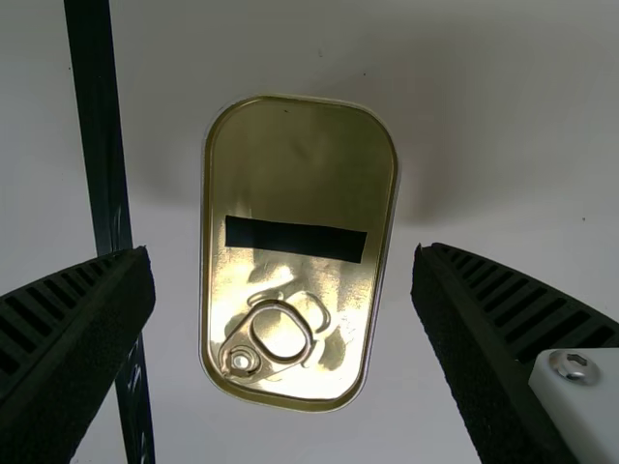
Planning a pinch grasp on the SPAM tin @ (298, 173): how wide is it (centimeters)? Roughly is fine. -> 6
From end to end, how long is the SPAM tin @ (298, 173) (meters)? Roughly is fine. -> 0.10
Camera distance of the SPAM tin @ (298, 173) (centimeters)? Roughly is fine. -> 11
